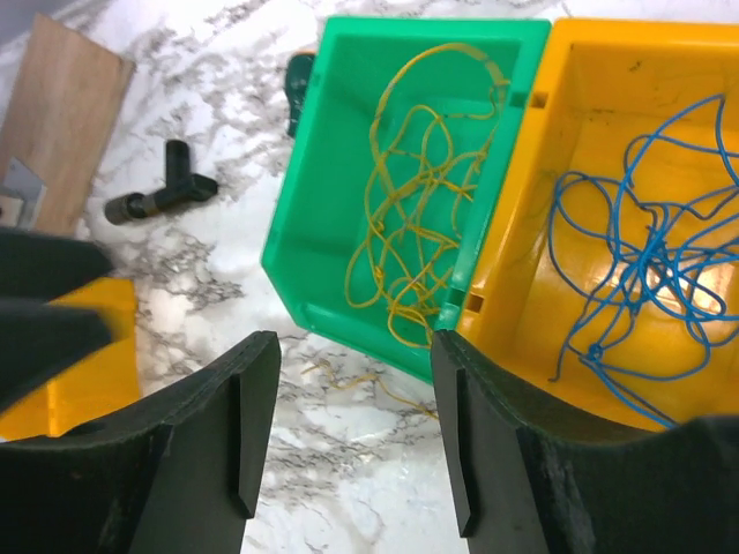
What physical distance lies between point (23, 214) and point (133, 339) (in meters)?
0.25

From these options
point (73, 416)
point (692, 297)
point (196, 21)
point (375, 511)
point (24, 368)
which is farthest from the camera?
point (196, 21)

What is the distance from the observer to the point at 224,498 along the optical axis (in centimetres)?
9.4

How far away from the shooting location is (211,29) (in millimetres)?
412

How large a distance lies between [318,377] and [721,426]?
1.020 feet

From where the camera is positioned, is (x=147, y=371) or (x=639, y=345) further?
(x=147, y=371)

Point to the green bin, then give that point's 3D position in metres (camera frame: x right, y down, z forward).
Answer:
[311,230], at (-0.036, -0.029, 0.270)

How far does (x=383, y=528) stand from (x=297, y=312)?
0.508ft

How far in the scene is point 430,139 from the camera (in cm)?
29.0

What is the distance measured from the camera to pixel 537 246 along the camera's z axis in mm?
237

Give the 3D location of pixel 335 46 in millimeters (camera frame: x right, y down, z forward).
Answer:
(-20, -124, 240)

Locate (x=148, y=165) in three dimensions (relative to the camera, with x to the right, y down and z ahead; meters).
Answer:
(-0.223, -0.113, 0.447)

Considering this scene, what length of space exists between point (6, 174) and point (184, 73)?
31.9cm

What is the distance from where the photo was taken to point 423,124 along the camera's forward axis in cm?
29.1

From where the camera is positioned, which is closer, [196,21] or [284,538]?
[284,538]

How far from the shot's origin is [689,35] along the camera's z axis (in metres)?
0.16

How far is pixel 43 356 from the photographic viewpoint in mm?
134

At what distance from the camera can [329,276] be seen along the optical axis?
0.30 meters

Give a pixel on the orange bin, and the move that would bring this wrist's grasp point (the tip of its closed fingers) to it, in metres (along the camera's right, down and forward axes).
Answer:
(601, 117), offset (0.127, -0.105, 0.088)
